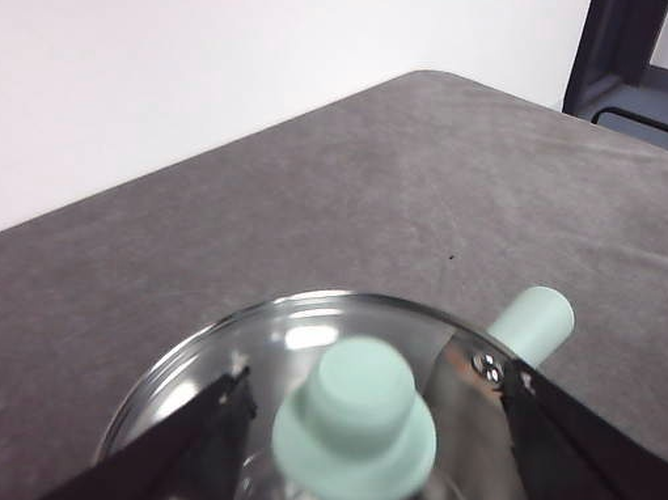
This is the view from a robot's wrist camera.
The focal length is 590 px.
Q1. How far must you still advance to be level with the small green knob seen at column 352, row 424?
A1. Estimated 2.9 cm.

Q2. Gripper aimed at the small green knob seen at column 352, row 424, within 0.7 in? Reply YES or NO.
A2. NO

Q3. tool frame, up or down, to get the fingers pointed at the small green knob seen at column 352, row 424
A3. Shift down.

